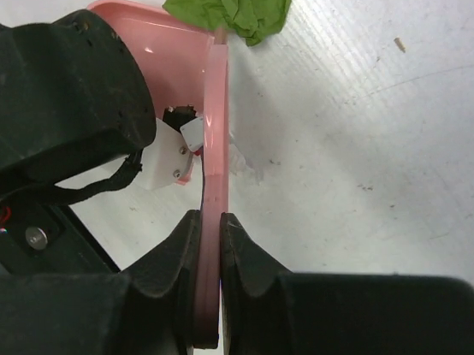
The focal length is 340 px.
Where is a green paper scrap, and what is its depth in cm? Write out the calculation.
Position in the image: (248, 3)
Endpoints: (165, 9), (287, 9)
Size in pixels = 287 - 165 = 122 px
True size ≈ 9.9 cm
Distance from the camera = focal length * true size / size in pixels = 340 * 9.9 / 122 = 27.6 cm
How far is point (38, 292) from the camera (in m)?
0.032
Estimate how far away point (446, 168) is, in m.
0.262
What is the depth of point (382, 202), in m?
0.282
